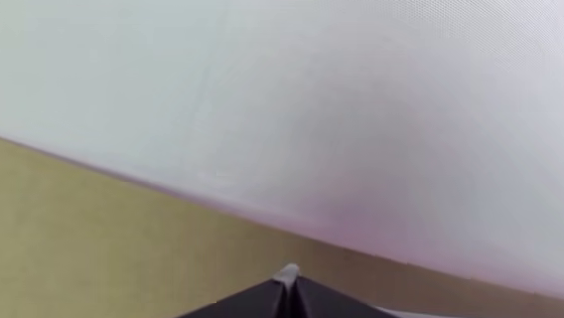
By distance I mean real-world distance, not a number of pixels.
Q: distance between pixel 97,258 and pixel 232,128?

11 centimeters.

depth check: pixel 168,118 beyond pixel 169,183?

Nope.

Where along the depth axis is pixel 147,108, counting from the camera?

19 centimeters.

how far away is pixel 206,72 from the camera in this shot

17 centimeters.

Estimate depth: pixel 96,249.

18 centimeters.

